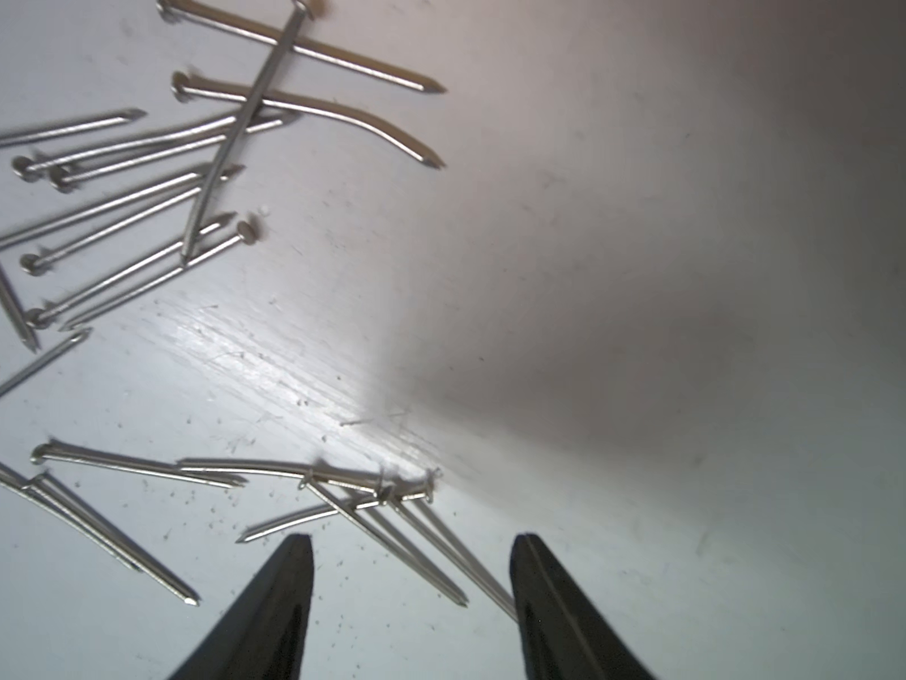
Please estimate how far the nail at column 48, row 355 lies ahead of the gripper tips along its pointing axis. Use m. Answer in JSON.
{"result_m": 0.048}
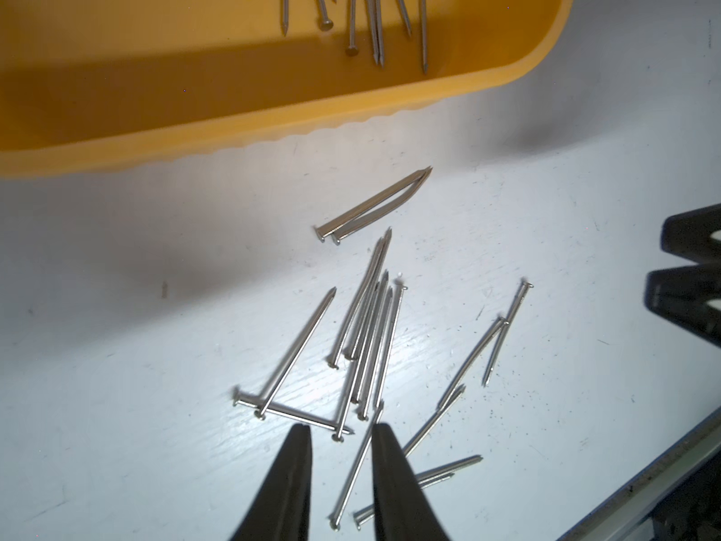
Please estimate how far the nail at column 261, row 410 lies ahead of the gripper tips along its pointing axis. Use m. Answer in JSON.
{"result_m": 0.048}
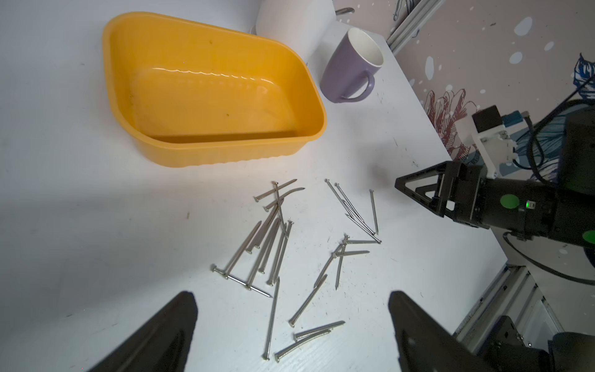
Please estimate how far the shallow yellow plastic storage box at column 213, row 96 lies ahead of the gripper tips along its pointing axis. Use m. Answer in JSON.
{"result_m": 0.259}
